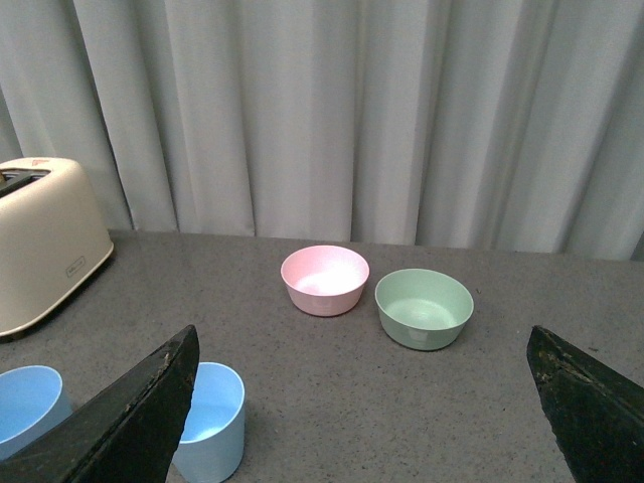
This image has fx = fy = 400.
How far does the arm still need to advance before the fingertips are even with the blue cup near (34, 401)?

Approximately 6.4 inches.

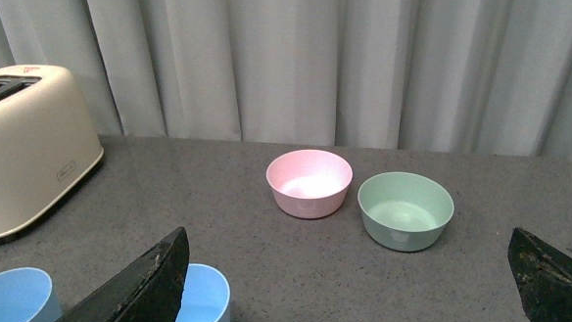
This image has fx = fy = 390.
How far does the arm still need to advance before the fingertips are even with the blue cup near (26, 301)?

Approximately 6.4 inches.

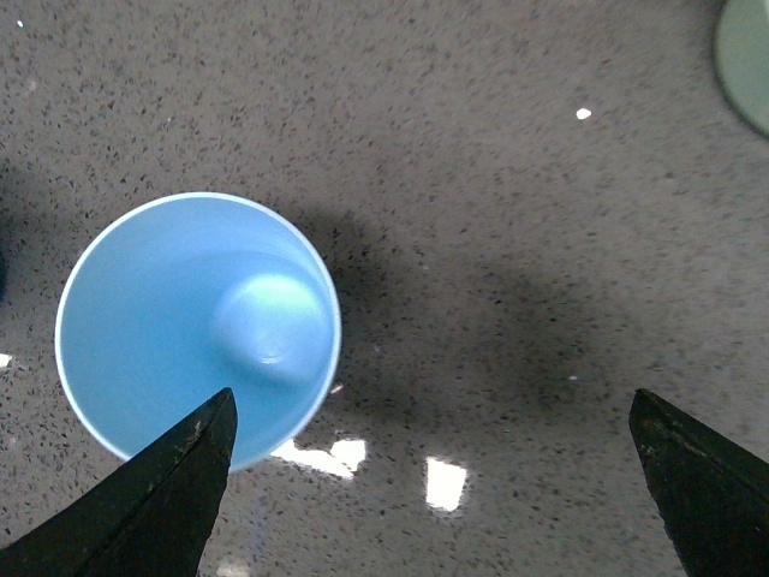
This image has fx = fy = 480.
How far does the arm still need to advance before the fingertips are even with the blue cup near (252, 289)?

Approximately 4.2 inches.

